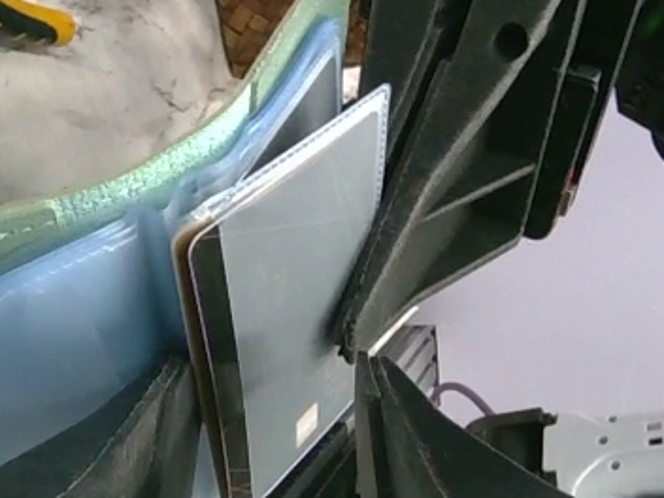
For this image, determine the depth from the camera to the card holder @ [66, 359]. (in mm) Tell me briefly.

Roughly 121 mm.

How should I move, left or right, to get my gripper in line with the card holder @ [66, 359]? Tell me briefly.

Easy: left.

